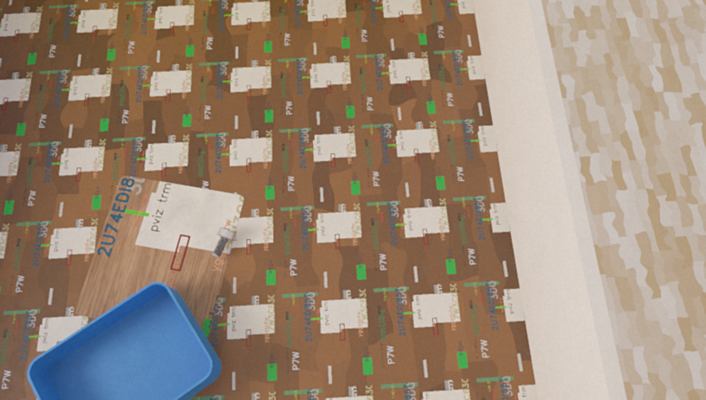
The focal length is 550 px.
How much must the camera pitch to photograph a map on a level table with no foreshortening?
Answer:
19°
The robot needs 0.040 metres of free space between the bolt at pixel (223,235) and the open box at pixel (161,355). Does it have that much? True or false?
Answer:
true
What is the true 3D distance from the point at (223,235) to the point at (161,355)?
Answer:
0.218 metres
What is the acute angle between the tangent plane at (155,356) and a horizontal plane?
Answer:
0°
